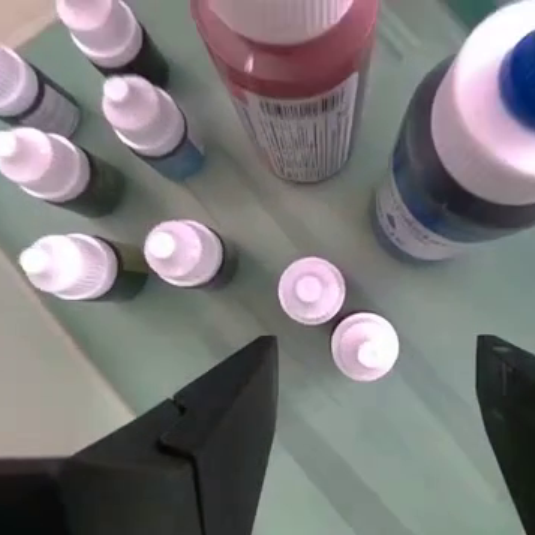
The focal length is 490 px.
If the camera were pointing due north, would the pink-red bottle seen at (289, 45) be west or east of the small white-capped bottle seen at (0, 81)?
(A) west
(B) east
(B) east
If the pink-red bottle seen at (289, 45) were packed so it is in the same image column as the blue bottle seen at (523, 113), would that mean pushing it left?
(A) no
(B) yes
(A) no
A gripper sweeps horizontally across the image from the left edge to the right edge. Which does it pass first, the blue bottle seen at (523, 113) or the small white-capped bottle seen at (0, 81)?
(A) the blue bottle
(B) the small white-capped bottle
(B) the small white-capped bottle
